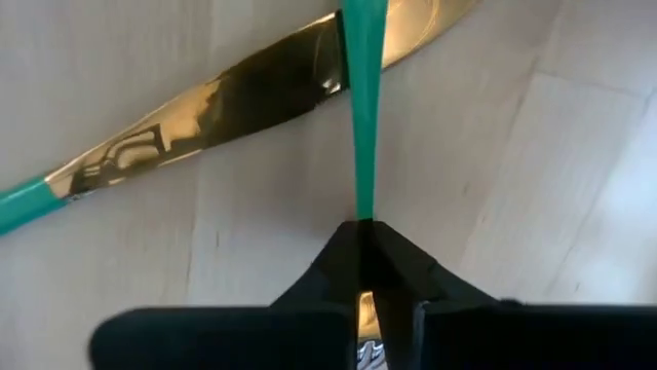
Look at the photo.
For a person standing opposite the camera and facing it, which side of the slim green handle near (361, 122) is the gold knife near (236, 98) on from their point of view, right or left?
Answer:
right
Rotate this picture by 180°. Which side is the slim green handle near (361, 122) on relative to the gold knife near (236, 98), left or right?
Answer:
left
